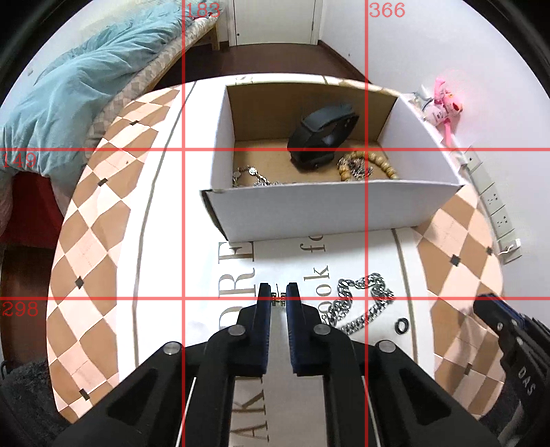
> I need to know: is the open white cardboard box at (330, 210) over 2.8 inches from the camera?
yes
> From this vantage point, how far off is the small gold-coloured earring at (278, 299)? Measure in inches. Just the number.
5.7
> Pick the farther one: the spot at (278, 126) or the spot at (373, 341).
spot at (278, 126)
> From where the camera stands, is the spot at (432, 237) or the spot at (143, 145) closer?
spot at (432, 237)
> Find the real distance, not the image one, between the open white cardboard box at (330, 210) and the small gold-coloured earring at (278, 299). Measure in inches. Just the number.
2.8
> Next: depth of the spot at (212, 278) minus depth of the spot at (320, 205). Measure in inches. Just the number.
1.2
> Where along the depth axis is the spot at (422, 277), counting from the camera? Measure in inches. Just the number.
6.0
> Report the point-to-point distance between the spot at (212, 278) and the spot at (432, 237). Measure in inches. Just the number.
8.1
